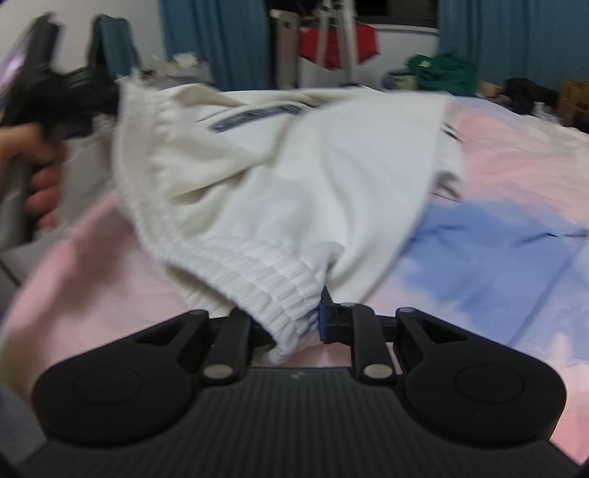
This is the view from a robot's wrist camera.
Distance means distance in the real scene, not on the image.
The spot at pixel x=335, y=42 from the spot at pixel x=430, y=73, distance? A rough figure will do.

approx. 0.50 m

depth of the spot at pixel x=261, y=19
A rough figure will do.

approx. 1.45 m

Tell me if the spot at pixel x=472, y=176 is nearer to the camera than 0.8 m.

yes

